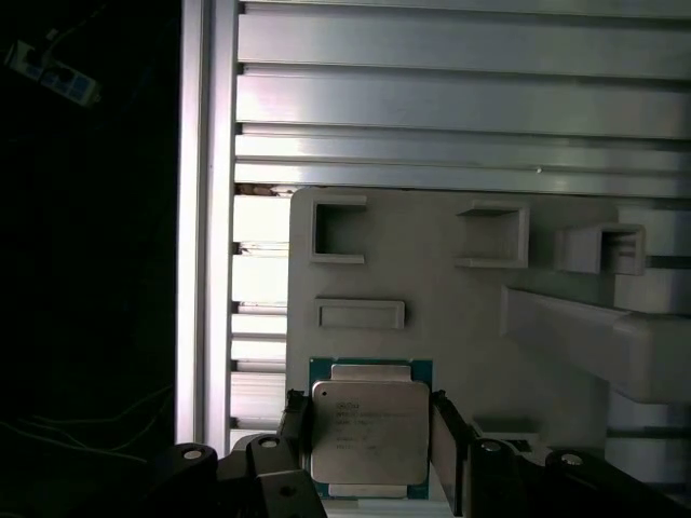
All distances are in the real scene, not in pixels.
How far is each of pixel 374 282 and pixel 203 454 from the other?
189mm

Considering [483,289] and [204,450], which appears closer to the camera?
[204,450]

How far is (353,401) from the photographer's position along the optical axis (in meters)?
0.151

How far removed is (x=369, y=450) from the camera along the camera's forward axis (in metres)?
0.151

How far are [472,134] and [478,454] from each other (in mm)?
231

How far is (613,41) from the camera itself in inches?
11.06

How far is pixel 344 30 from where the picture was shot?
28.0 centimetres

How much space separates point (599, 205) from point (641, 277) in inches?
2.33

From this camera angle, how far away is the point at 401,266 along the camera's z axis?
0.280m

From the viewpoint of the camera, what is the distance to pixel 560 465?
0.102 m

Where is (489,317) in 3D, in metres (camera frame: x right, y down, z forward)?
(0.097, 0.033, 0.282)

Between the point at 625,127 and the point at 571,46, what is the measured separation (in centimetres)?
6.5

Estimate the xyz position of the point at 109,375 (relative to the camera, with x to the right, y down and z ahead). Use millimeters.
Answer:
(-617, 285, 1120)

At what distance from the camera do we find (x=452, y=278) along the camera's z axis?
28.1 centimetres

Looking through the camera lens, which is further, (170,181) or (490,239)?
(170,181)

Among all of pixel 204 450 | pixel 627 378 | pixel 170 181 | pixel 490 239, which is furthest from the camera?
pixel 170 181

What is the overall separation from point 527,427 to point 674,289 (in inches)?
5.45

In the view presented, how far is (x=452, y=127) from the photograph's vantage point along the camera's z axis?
28.3 cm

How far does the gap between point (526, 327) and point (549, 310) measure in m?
0.031

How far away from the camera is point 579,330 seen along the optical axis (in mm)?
188

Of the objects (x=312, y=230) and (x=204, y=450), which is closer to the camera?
(x=204, y=450)

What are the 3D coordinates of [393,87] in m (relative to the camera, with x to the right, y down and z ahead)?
(0.033, -0.119, 0.282)

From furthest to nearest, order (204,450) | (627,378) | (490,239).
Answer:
(490,239), (627,378), (204,450)
